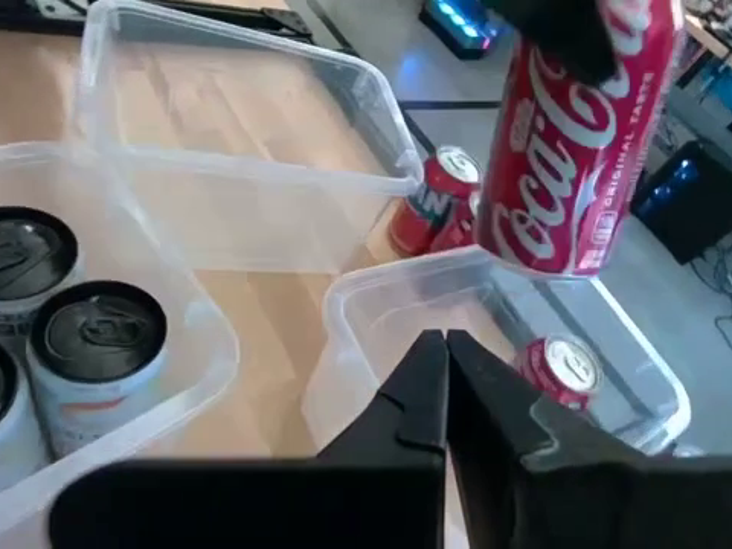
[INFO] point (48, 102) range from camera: 527 mm
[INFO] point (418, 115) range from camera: 2493 mm
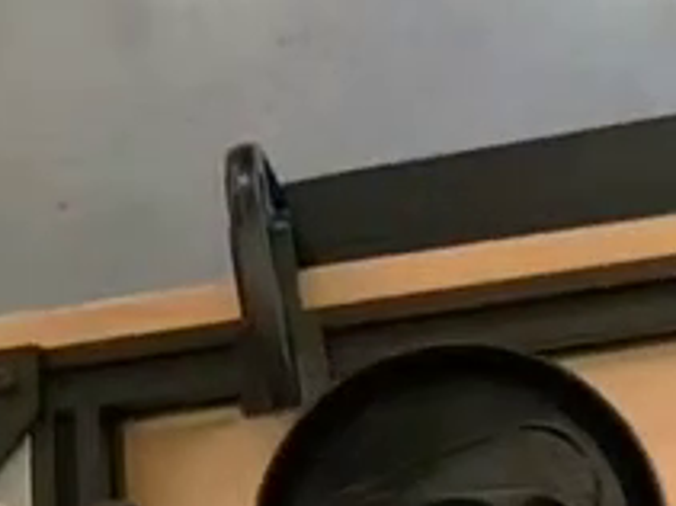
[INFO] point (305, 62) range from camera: 1290 mm
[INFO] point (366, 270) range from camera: 315 mm
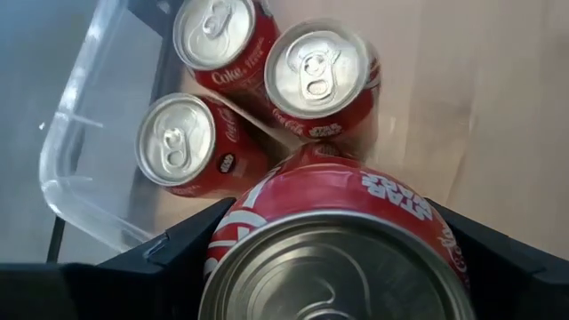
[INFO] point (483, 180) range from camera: 228 mm
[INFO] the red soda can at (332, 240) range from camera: 67 mm
